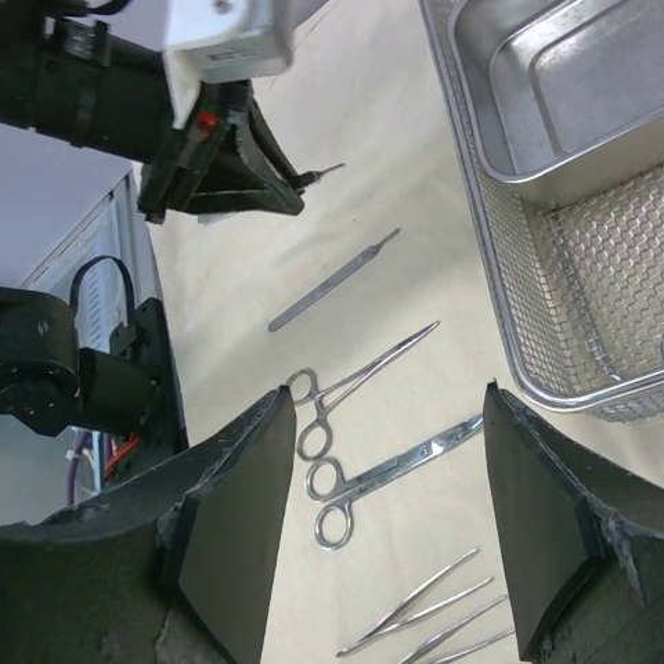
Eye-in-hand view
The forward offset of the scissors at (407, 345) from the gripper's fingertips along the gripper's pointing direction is 147 mm.
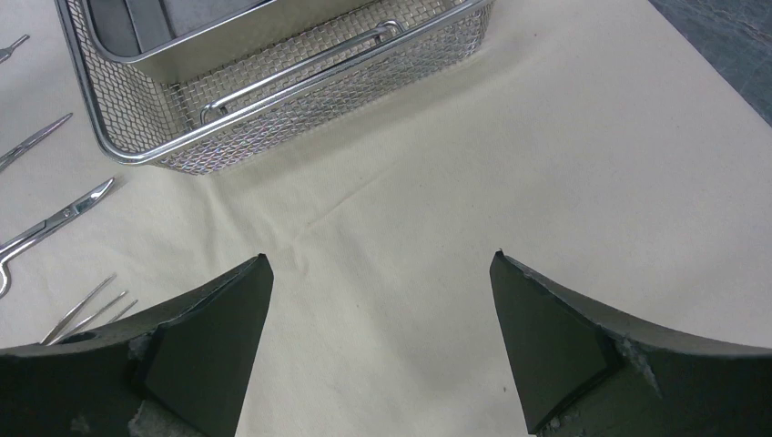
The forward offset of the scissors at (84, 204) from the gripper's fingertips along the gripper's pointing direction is 111 mm.
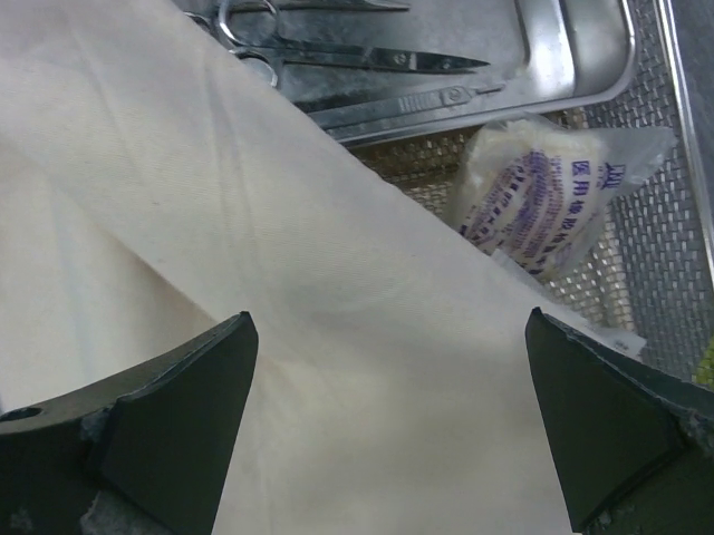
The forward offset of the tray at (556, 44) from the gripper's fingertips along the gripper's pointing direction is 201 mm.
